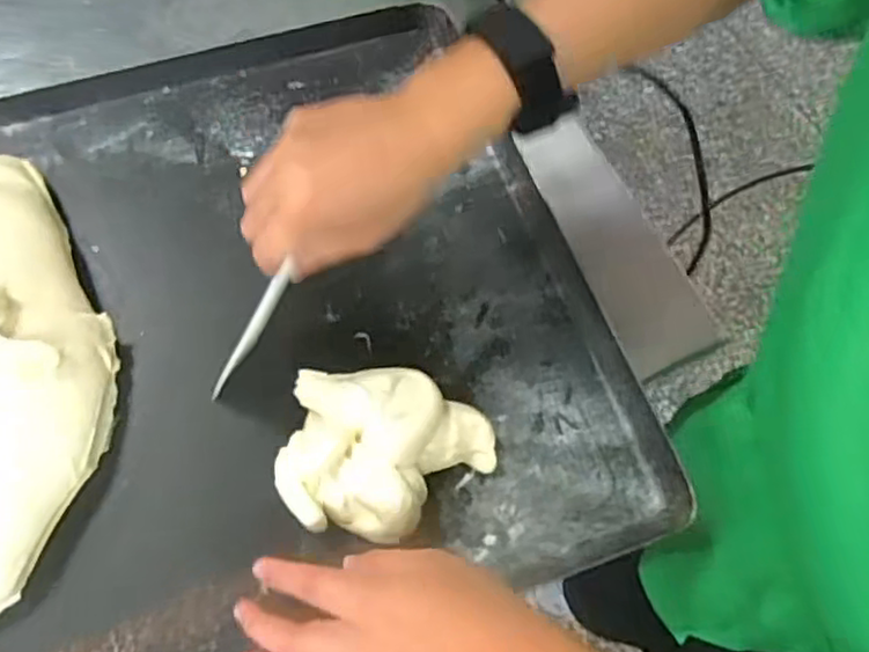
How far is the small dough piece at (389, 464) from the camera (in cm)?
41.3
